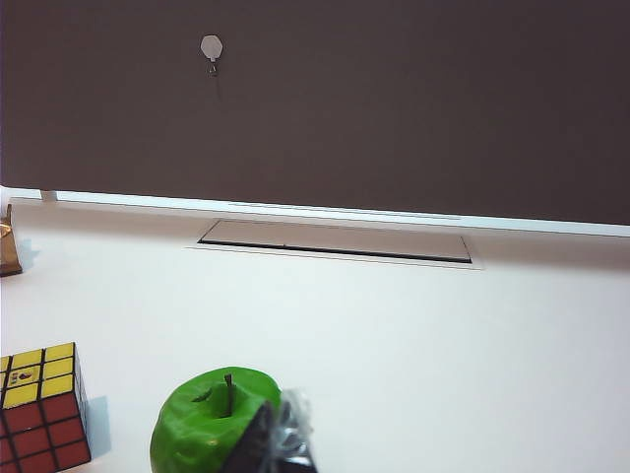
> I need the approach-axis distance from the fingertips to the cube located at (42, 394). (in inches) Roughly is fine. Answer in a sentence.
The gripper's remaining advance to be level with the cube located at (42, 394) is 4 inches.
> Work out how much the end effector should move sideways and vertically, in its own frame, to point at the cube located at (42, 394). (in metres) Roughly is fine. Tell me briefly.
The gripper should go 0.16 metres left and 0.14 metres down.
